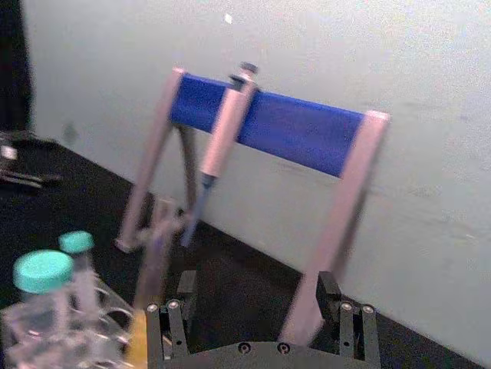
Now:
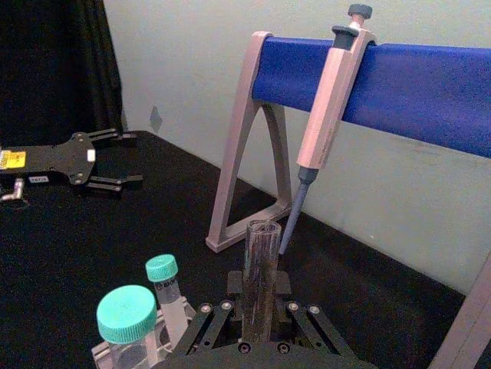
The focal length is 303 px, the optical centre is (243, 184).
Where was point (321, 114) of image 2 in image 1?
[220, 135]
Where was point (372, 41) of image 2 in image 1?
[258, 89]
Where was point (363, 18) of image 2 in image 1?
[252, 72]
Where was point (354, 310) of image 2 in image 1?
[242, 297]
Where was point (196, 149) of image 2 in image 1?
[110, 165]
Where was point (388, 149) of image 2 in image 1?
[274, 171]
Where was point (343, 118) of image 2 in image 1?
[237, 141]
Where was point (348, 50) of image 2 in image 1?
[241, 92]
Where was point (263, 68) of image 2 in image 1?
[180, 97]
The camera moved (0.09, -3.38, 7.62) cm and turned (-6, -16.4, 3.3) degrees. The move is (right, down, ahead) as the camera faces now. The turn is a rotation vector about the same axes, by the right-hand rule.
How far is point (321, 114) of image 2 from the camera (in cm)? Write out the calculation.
Match in image 1: (220, 135)
Lens distortion: small
Corrected for the turn = (220, 135) rotated by (6, 16.4, -3.3) degrees = (304, 99)
Disparity in x = 304 - 321 = -17 px
Pixels from centre = 304 - 243 = 61 px
Depth = (focal length * move right - pixels from centre * move ahead) / disparity = (303 * 0.09 - 61 * 7.62) / (-17) = (27.27 - 464.82) / (-17) = -437.55 / (-17) = 25.7 cm
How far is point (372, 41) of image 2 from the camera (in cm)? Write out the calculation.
Match in image 1: (258, 89)
Lens distortion: small
Corrected for the turn = (258, 89) rotated by (6, 16.4, -3.3) degrees = (344, 43)
Disparity in x = 344 - 372 = -28 px
Pixels from centre = 344 - 243 = 101 px
Depth = (focal length * move right - pixels from centre * move ahead) / disparity = (303 * 0.09 - 101 * 7.62) / (-28) = (27.27 - 769.62) / (-28) = -742.35 / (-28) = 26.5 cm
